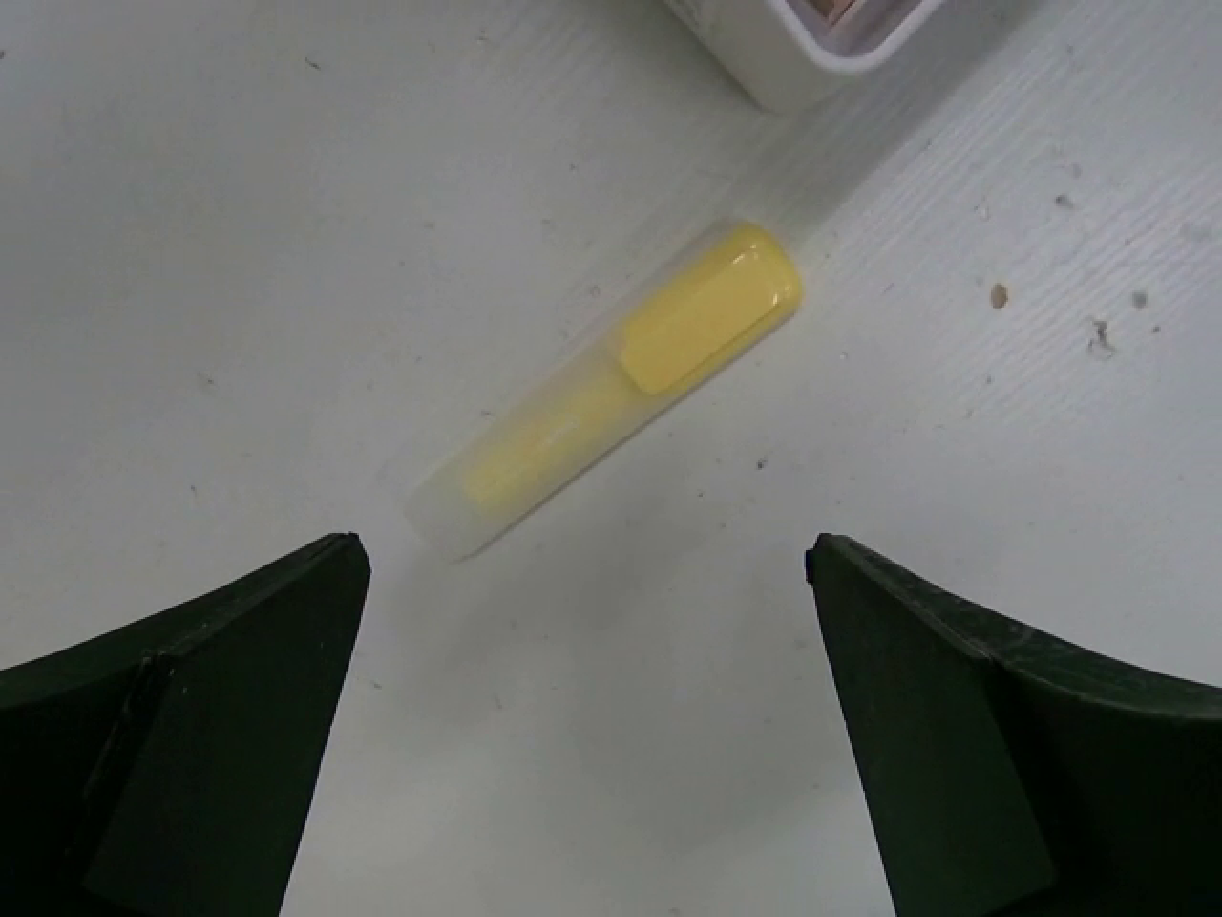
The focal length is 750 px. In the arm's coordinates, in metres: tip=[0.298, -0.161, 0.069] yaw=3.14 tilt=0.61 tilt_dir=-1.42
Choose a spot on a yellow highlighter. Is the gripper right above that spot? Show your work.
Yellow highlighter: pixel (736, 287)
Spot straight below the gripper: (617, 470)
Offset right in the image ≈ 0.030 m
Offset up in the image ≈ 0.049 m
Image right, in the arm's axes = (cos(yaw), sin(yaw)) = (cos(3.14), sin(3.14)) = (-1.000, 0.002)
Image up, in the arm's axes = (-sin(yaw), cos(yaw)) = (-0.002, -1.000)
Move = offset right × image right + offset up × image up = 0.030 × (-1.000, 0.002) + 0.049 × (-0.002, -1.000) = (-0.030, -0.049) m
Target = tip + move = (0.298, -0.161) + (-0.030, -0.049) = (0.268, -0.210) m
Distance to move = √((-0.030)² + (-0.049)²) = 0.057 m
Lined up (within 0.02 m)? 0.057 ≥ 0.02, so no
